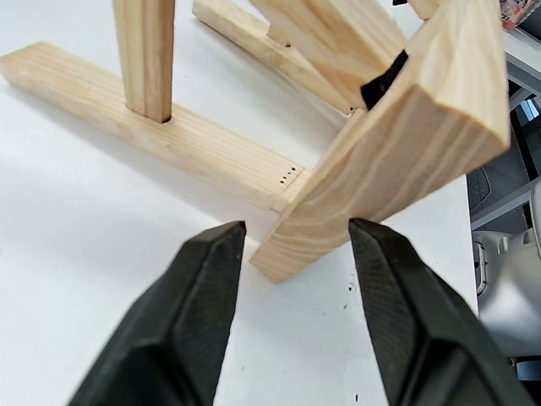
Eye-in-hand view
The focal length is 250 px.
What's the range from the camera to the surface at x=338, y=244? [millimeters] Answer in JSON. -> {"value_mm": 116}
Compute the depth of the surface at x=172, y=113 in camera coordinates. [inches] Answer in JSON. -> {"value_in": 6.5}
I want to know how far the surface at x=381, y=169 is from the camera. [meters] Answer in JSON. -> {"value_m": 0.078}
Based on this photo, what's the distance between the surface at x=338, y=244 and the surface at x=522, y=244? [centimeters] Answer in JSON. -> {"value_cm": 21.2}
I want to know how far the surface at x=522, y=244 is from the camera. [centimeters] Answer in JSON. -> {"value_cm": 22.2}
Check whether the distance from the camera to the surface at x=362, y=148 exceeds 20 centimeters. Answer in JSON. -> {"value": false}
